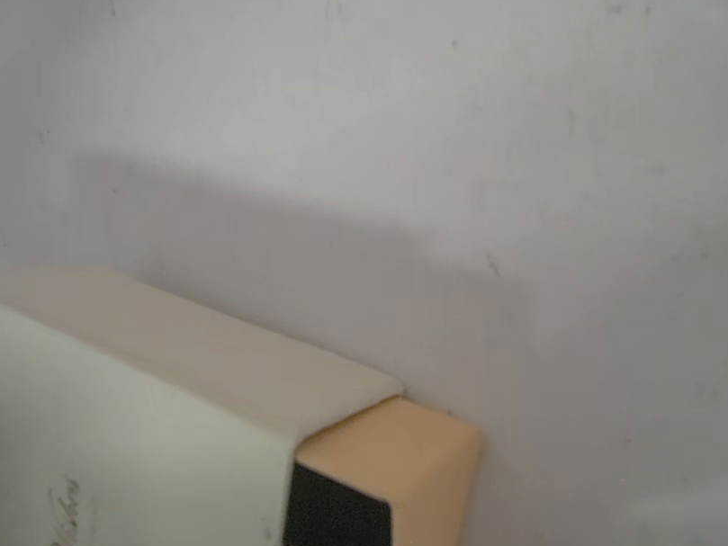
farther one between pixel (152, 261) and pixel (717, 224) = pixel (152, 261)
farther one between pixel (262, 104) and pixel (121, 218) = pixel (121, 218)
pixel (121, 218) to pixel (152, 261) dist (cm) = 1.5
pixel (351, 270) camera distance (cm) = 11.8
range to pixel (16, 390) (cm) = 11.9
